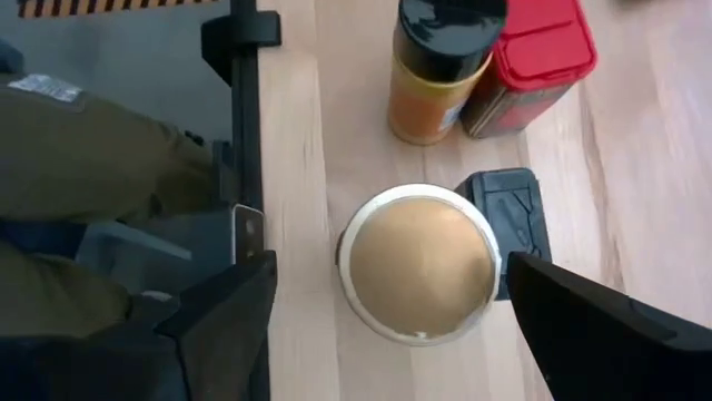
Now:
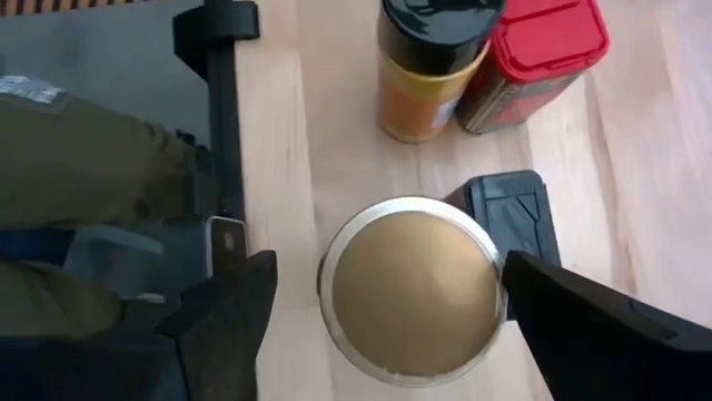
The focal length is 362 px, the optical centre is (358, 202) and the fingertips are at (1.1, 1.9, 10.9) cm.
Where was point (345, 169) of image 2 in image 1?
[357, 167]
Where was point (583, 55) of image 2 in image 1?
[574, 68]
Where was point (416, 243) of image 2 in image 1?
[422, 226]
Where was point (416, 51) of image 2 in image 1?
[427, 60]
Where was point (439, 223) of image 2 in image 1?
[444, 207]
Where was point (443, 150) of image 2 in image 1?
[448, 153]
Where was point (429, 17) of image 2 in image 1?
[440, 30]
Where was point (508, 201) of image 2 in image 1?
[505, 194]
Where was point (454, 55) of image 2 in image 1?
[461, 64]
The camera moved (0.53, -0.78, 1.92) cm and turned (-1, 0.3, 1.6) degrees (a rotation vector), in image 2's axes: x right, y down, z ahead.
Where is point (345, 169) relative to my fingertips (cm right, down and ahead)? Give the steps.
In image 1: (357, 167)
Lens distortion: small
Without the rotation = (357, 167) rotated by (1, -0.3, -1.6) degrees = (354, 161)
Disparity in x = 354 − 345 = 9 px, too small to triangulate
Depth ≈ 23.1 cm
Right of the camera = (x − centre x) × depth ÷ focal length = (345 − 358) × 23.1 ÷ 362 = -0.8 cm
Down from the camera = (y − centre y) × depth ÷ focal length = (169 − 202) × 23.1 ÷ 362 = -2.1 cm
From the fingertips = (right, down, depth) − fingertips = (-0.8, -2.1, 23.1) − (1.1, 1.9, 10.9) = (-1.9, -4.0, 12.2) cm
If I closed now, would that point be between the fingertips? no
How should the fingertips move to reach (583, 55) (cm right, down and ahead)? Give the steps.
In image 1: (574, 68)
Lens distortion: small
Without the rotation = (574, 68) rotated by (1, -0.3, -1.6) degrees = (569, 55)
Disparity in x = 569 − 583 = -14 px
Pixels from centre = 569 − 358 = 211 px
Depth = (focal length × move right − pixels from centre × move ahead) ÷ disparity = (362 × 0.53 − 211 × 1.92) ÷ (-14) = (191.86 − 405.12) ÷ (-14) = -213.26 ÷ (-14) = 15.2 cm
Right of the camera ≈ 9.6 cm
Down from the camera ≈ -6.3 cm
From the fingertips = (right, down, depth) − fingertips = (9.6, -6.3, 15.2) − (1.1, 1.9, 10.9) = (8.5, -8.2, 4.3) cm
If I closed now, would that point be between the fingertips? no
